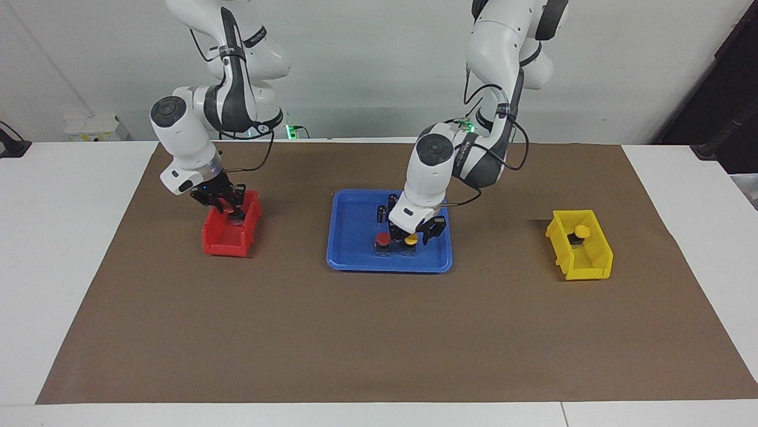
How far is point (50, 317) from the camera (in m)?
0.877
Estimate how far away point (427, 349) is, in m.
0.854
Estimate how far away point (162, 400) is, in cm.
77.5
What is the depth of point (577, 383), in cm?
80.9
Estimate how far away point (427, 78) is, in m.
1.774
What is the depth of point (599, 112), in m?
1.988
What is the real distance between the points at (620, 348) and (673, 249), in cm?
37.4
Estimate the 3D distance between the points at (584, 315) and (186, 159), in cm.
98.8
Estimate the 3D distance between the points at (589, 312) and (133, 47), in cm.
198.8
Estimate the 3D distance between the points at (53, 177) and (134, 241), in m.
0.401
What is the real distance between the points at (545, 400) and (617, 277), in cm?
40.0
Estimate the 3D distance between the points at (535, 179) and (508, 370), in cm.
60.6
